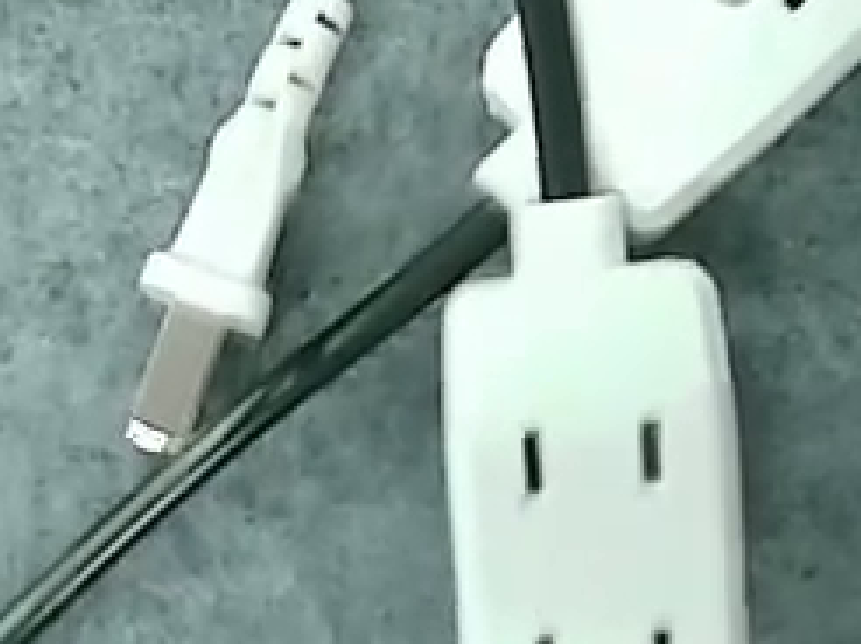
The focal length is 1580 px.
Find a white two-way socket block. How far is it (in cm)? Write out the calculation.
Location: (596, 533)
Edge pixels: (445, 483), (739, 464)
Apparent size = √((739 − 445)² + (483 − 464)²) = 295 px
True size ≈ 3.0 cm
Depth = focal length × true size ÷ apparent size = 1580 × 3.0 ÷ 295 = 16.1 cm
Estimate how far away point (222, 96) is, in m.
0.191
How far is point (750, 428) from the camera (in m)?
0.184
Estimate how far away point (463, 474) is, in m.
0.164
